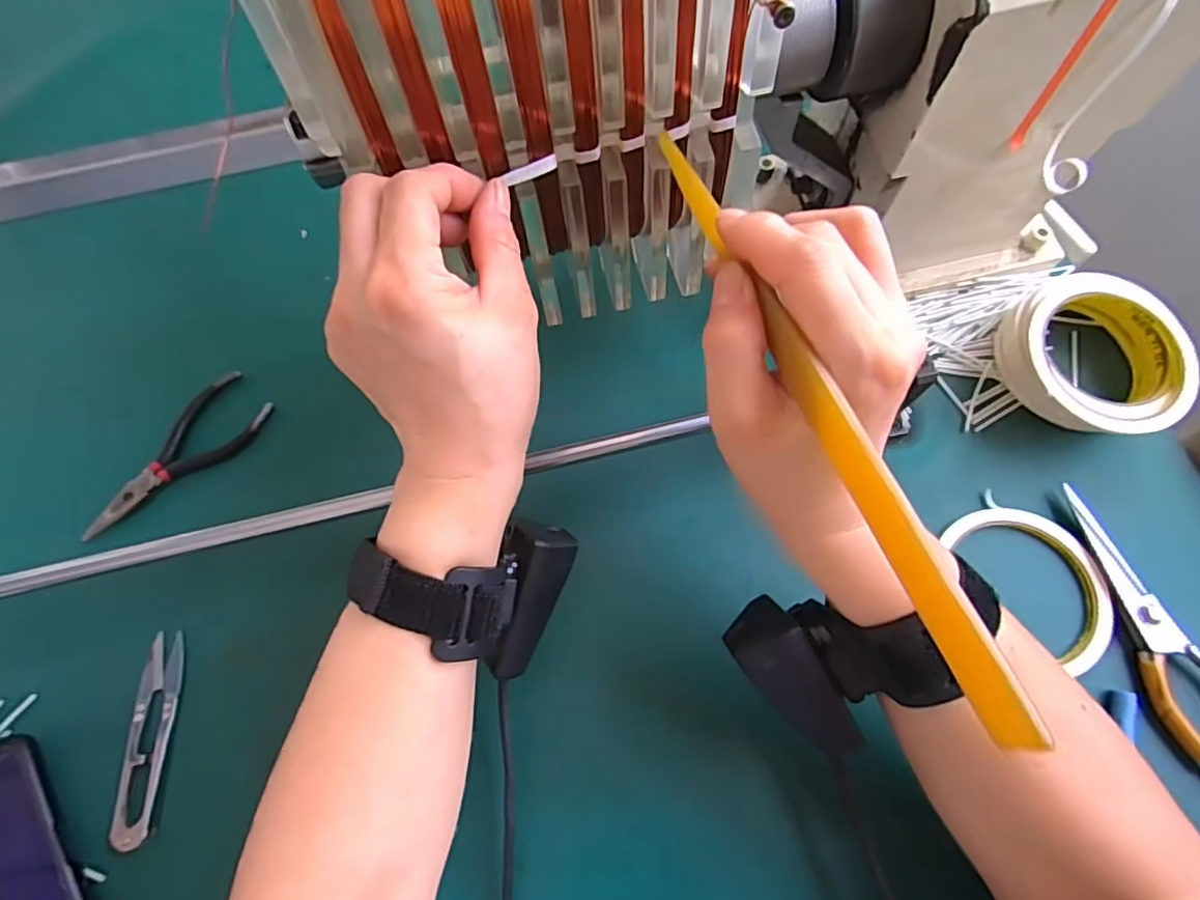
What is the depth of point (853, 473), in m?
0.181
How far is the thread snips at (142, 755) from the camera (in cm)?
31.7
